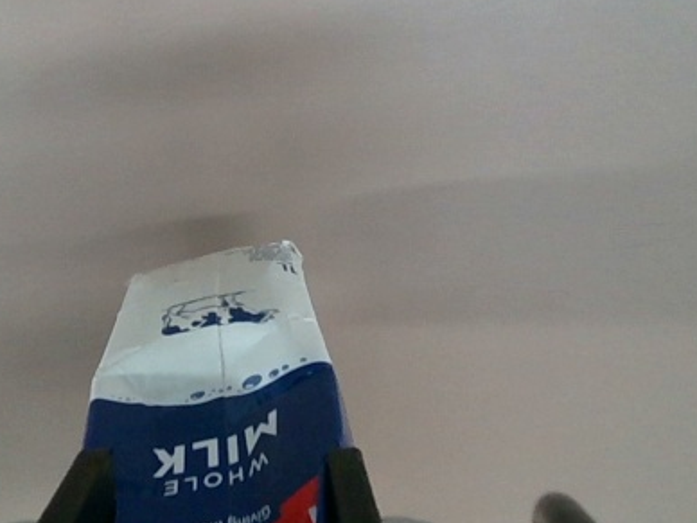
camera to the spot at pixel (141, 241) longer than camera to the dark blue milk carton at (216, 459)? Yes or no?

yes

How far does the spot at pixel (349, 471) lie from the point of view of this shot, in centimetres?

approximately 14.6cm

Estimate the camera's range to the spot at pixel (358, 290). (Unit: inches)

approximately 15.9in

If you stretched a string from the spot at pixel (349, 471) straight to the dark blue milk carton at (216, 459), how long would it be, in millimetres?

approximately 32mm

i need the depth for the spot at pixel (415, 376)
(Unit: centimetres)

approximately 42.4cm

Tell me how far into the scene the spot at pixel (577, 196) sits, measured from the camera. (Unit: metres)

approximately 0.383m

